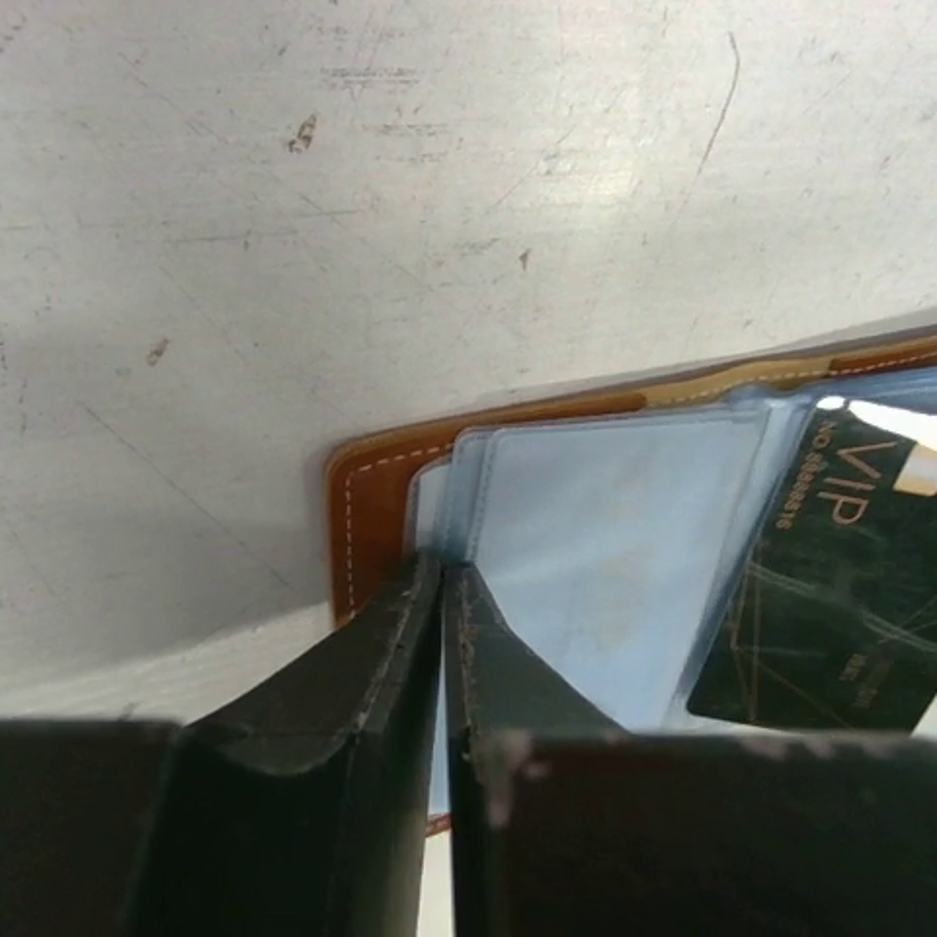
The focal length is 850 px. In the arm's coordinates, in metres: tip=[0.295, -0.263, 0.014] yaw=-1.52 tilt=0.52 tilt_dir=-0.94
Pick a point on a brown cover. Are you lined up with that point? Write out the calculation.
Brown cover: at (377, 463)
Going straight down, the gripper lands at: (426, 556)
Offset right in the picture ≈ -0.009 m
Offset up in the picture ≈ 0.024 m
Picture right, in the arm's axes = (cos(yaw), sin(yaw)) = (cos(-1.52), sin(-1.52)) = (0.051, -0.999)
Picture up, in the arm's axes = (-sin(yaw), cos(yaw)) = (0.999, 0.051)
Move = offset right × picture right + offset up × picture up = -0.009 × (0.051, -0.999) + 0.024 × (0.999, 0.051) = (0.024, 0.010) m
Goal = tip + move = (0.295, -0.263) + (0.024, 0.010) = (0.319, -0.253) m
Distance to move = √(0.024² + 0.010²) = 0.026 m
Lined up (within 0.02 m)? 0.026 ≥ 0.02, so no
